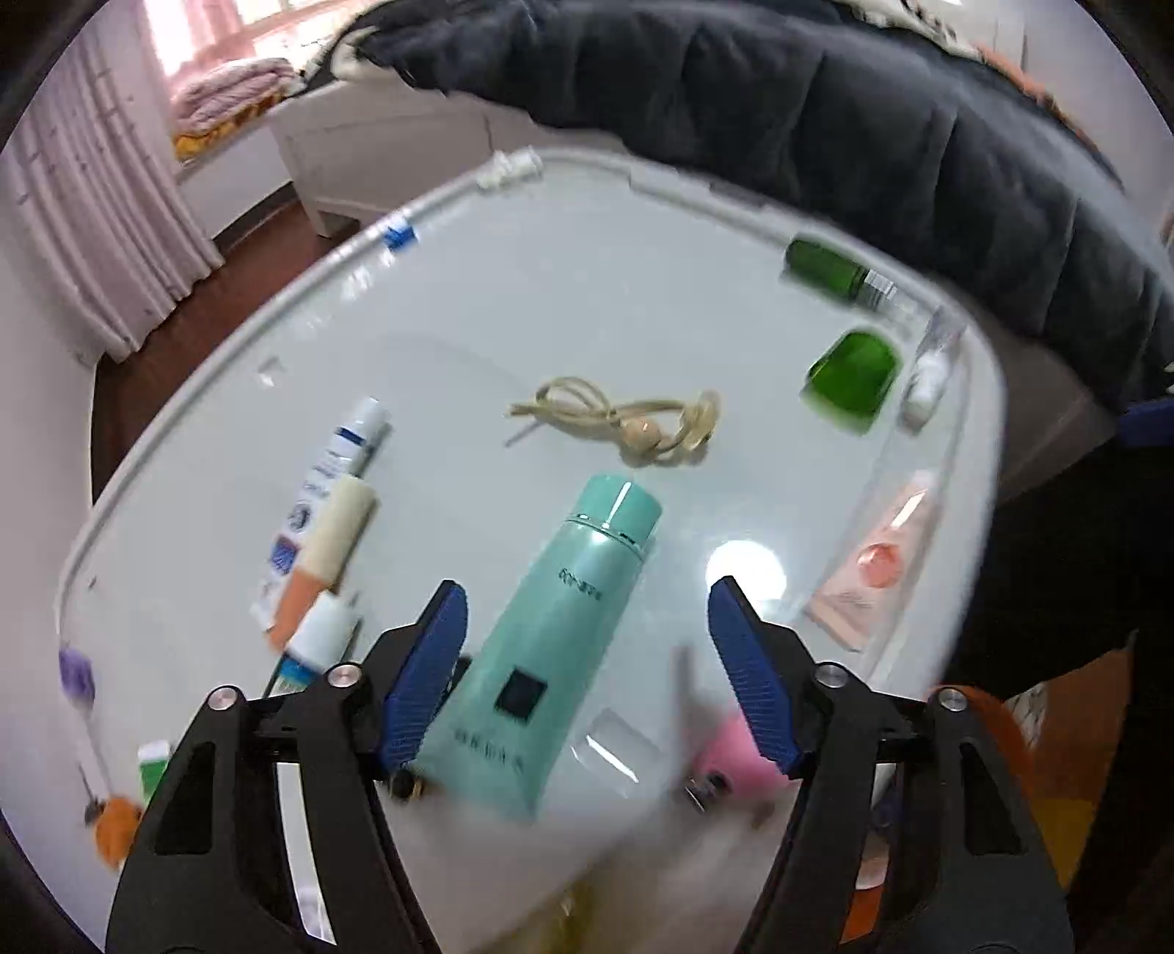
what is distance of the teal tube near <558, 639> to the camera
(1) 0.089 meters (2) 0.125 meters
(2) 0.125 meters
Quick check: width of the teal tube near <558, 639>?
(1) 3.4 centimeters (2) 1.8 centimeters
(1) 3.4 centimeters
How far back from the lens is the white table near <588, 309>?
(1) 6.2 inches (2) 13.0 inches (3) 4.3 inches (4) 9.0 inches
(4) 9.0 inches
